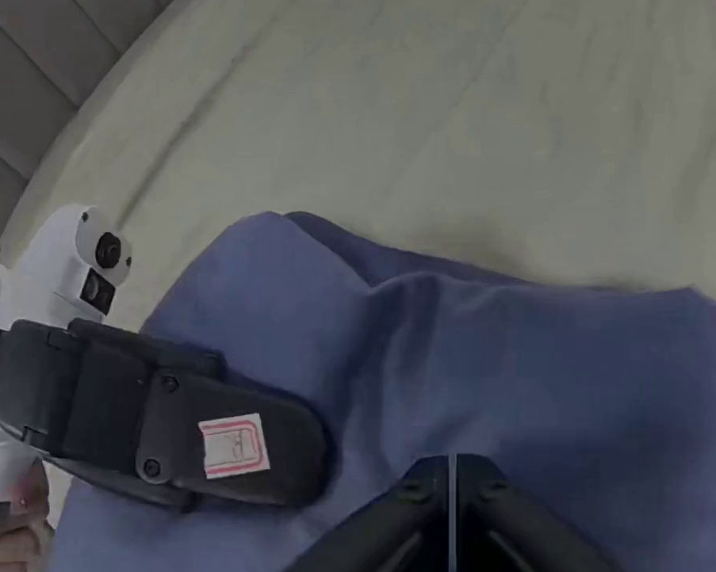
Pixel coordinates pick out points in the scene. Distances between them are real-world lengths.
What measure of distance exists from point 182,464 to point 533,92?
229 mm

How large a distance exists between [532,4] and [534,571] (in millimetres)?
310

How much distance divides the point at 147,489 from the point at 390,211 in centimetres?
15.8

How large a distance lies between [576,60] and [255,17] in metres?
0.384

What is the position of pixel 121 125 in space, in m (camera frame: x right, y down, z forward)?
(-0.296, -0.189, 0.489)

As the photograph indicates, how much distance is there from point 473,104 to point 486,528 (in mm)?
210

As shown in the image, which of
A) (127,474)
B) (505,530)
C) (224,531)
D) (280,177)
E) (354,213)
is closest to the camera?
(505,530)

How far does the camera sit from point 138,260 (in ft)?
1.021

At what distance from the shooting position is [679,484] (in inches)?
3.60

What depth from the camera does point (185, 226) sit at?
297 mm

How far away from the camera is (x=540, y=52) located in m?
0.219

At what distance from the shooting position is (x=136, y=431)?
0.140m

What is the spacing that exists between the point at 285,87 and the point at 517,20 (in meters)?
0.176

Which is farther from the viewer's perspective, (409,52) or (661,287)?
(409,52)

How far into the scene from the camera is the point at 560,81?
202mm

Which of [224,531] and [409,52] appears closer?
[224,531]

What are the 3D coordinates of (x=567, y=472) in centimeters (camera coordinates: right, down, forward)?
(5.5, 5.2, 10.7)

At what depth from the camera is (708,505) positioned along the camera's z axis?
0.284 ft

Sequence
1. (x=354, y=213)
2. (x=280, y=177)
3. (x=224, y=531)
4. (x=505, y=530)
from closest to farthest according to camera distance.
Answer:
(x=505, y=530)
(x=224, y=531)
(x=354, y=213)
(x=280, y=177)

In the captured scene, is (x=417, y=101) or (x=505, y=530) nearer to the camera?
(x=505, y=530)

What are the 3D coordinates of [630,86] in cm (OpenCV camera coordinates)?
(13.2, -10.1, 18.1)

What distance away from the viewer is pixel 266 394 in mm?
152

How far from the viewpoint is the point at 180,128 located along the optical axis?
1.257 feet
